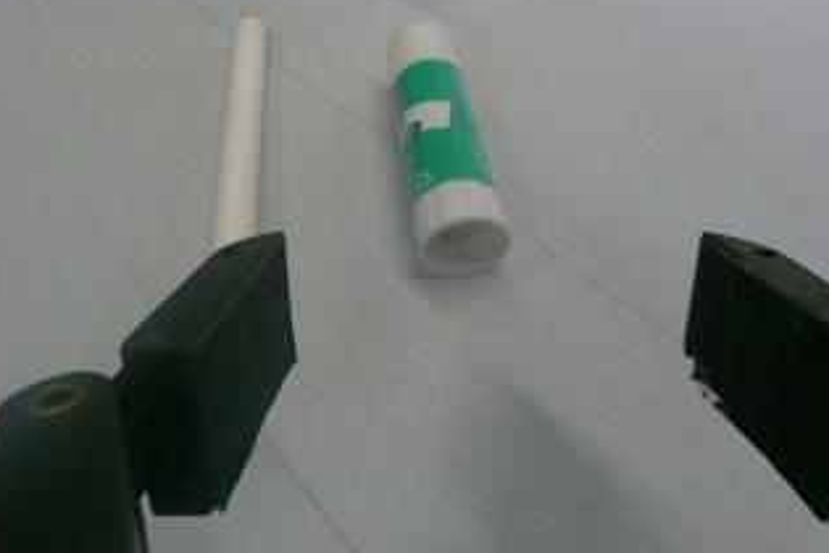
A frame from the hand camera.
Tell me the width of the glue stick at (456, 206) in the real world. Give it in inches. 1
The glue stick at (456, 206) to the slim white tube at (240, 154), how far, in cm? 8
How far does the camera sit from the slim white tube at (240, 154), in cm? 18
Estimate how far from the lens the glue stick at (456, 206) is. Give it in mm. 149
